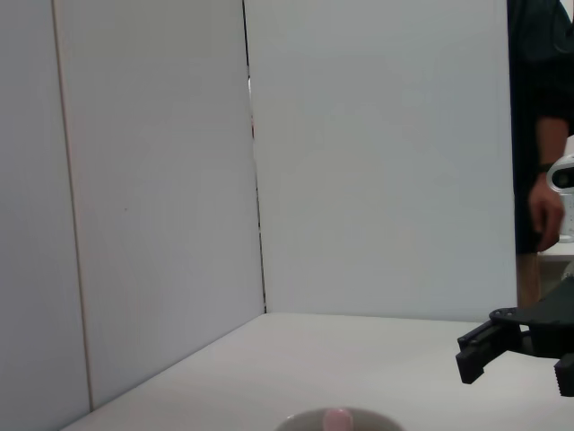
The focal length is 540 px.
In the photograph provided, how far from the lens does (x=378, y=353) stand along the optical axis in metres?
0.706

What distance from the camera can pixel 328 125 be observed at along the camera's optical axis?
2.936 ft

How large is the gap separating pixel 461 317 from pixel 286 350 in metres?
0.282

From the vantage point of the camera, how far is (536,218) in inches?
34.31

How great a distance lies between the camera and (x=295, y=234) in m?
0.937

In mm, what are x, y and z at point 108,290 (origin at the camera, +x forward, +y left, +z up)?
(618, 193, -82)

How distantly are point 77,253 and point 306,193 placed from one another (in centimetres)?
43.6

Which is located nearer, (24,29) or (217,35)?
(24,29)

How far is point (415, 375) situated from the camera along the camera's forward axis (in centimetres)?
62.1

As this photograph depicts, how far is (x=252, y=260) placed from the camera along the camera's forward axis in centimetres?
92.5

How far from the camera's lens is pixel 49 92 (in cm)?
55.1

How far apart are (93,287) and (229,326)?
29.3 cm

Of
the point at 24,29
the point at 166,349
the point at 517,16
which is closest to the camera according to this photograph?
the point at 24,29

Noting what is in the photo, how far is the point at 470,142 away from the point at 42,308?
2.002 ft

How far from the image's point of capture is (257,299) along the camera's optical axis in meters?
0.940

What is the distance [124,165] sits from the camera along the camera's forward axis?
2.114 feet

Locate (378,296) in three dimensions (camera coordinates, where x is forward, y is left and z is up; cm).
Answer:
(88.5, -15.8, -12.8)

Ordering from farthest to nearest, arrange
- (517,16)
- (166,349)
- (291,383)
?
(517,16)
(166,349)
(291,383)

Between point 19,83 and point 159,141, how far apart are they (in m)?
0.206

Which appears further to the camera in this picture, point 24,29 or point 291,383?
point 291,383

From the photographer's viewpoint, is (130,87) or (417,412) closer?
(417,412)

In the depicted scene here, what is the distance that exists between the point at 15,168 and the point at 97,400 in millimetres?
263

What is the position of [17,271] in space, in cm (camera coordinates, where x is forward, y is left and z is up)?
(51.8, 24.7, -5.0)
